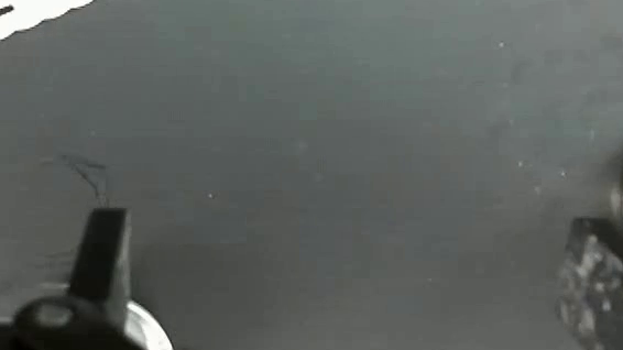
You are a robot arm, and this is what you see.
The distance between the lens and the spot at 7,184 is 37 centimetres.
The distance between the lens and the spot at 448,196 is 47 centimetres.
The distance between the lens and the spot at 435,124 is 46 centimetres.
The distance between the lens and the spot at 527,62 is 47 centimetres.
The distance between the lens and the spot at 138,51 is 39 centimetres.
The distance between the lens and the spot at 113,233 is 14 centimetres.
